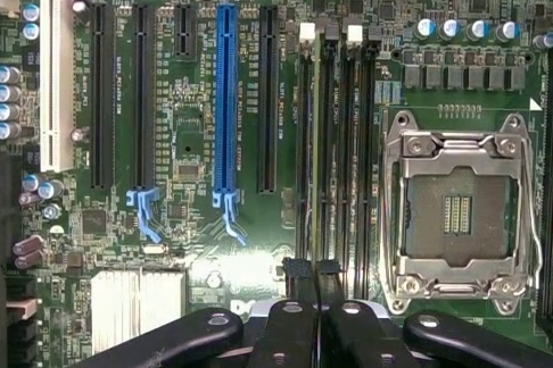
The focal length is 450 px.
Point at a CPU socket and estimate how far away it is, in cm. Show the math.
Position in the image: (460, 239)
Edge pixels: (459, 297), (461, 133)
Size in pixels = sqrt((461 - 459)^2 + (297 - 133)^2) = 164 px
Physical size: about 8.4 cm
Depth = focal length * physical size / size in pixels = 450 * 8.4 / 164 = 23.0 cm
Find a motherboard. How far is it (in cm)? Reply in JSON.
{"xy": [234, 105], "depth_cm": 22.5}
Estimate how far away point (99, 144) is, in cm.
22.3
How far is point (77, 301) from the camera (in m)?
0.231
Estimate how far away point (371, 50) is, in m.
0.214
